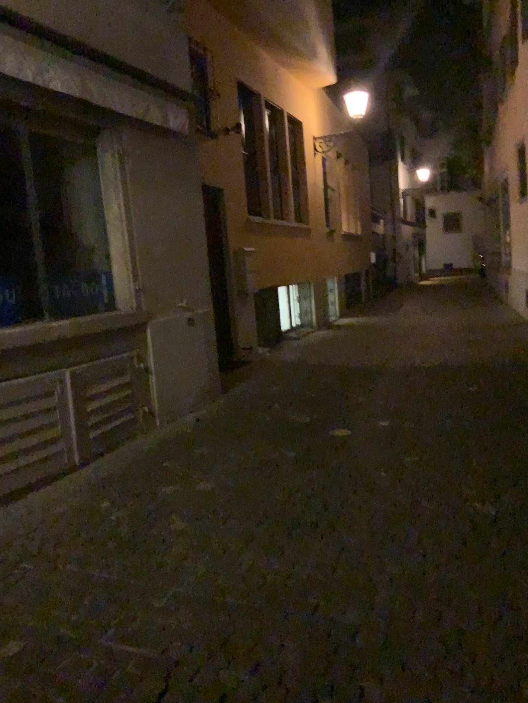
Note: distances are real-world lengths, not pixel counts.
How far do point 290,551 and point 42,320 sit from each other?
2.56 m

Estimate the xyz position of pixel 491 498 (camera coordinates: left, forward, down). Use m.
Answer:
(-1.36, 3.56, 0.88)

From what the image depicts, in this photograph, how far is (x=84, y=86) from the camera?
432cm

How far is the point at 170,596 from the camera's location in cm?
273

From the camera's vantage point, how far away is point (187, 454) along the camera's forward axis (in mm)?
4661

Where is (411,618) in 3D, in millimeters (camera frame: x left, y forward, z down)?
(-616, 2508, 1121)

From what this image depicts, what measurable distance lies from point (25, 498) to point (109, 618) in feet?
5.15

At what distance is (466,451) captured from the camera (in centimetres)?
431

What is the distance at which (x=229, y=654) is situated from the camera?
233 cm

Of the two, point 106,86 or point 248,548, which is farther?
point 106,86

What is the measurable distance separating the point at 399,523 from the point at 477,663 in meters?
1.15

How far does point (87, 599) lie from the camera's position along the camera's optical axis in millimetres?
2720

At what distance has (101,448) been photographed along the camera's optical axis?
4.77 m

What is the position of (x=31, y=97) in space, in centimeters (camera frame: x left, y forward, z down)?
(162, 411, -177)

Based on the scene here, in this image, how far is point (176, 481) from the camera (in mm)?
4101

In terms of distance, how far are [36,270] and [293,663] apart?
3344 millimetres

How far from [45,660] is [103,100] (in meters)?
3.86

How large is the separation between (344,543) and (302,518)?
38 cm

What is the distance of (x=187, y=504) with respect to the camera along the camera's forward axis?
3.73m
